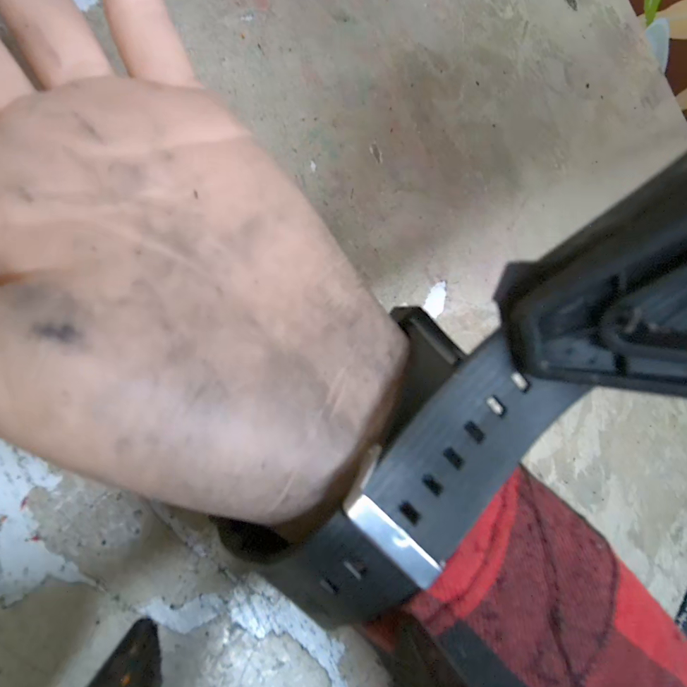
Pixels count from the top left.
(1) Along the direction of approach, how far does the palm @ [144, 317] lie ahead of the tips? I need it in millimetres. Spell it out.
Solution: fifteen millimetres
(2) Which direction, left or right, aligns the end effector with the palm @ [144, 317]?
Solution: left
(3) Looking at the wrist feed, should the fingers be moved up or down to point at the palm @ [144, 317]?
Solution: up
